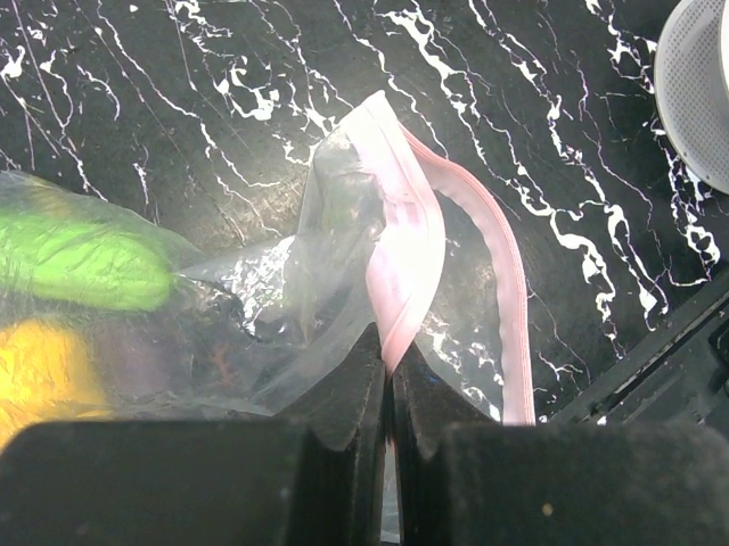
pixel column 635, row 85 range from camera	40.0cm.
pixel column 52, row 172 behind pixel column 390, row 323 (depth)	20.0cm.
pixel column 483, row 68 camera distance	37.6cm.
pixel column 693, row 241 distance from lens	40.9cm.
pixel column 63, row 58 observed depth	32.5cm.
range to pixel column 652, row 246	40.1cm.
